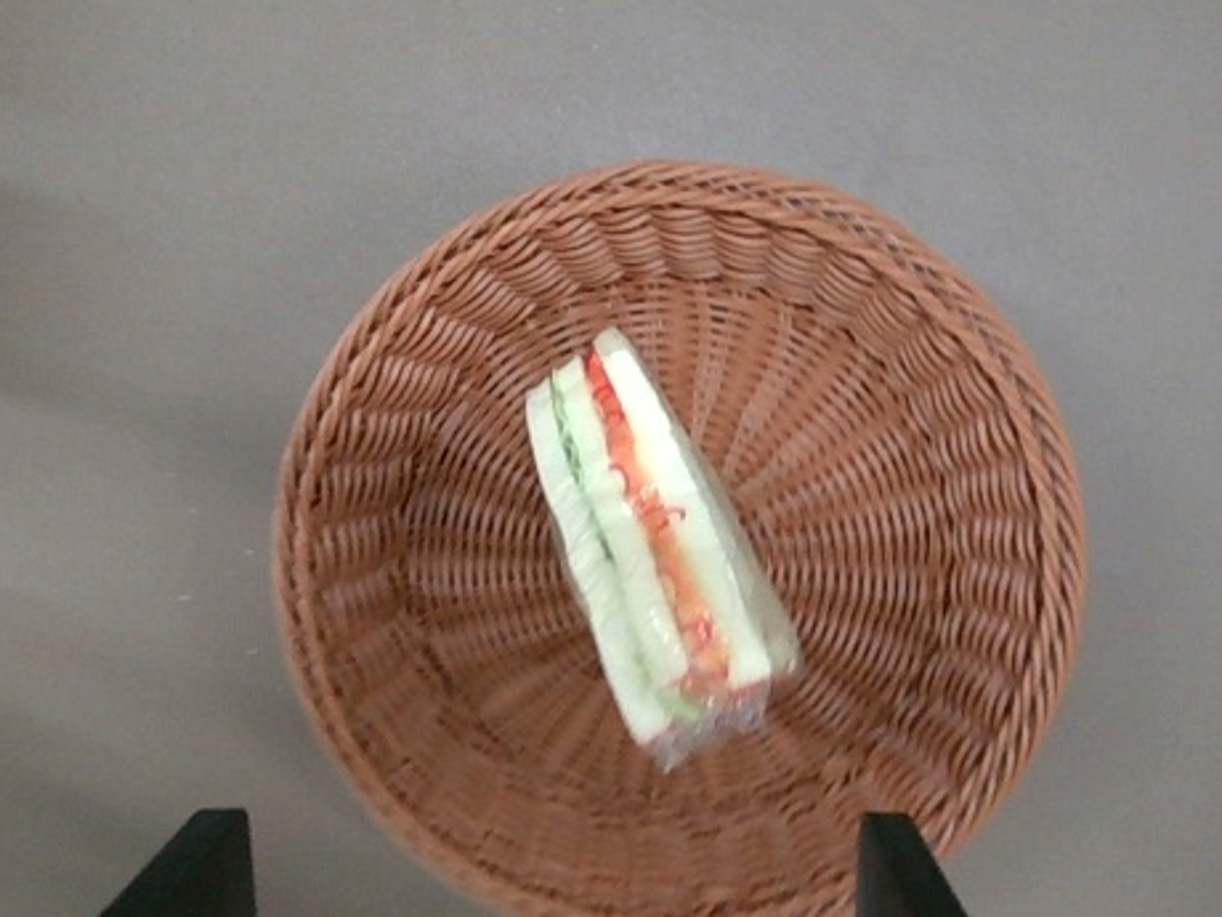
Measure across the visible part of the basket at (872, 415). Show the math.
Actual span ≈ 28.7 cm
Opposite edges: (342, 763), (1017, 343)
Span in the image = √((1017 - 342)² + (763 - 343)²) = 795 px
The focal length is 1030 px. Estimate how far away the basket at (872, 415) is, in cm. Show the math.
Depth = focal length × actual span / span in the image = 1030 × 28.7 / 795 = 37.2 cm
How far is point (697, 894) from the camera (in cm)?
40.5
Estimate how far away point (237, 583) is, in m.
0.437
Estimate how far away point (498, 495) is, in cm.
41.1
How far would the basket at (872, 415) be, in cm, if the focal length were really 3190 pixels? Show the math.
Depth = focal length × actual span / span in the image = 3190 × 28.7 / 795 = 115.2 cm
